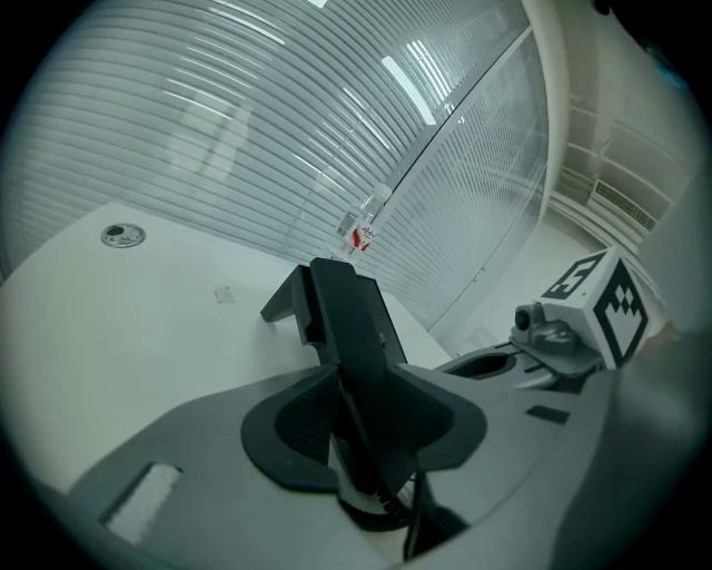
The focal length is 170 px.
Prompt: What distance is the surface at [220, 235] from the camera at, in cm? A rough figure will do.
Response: About 28 cm.

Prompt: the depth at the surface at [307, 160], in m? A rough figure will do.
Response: 0.29 m from the camera.

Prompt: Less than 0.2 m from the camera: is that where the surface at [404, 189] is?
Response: nope

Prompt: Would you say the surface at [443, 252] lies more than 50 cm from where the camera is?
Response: yep

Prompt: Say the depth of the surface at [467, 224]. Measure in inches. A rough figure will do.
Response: Approximately 27 in.

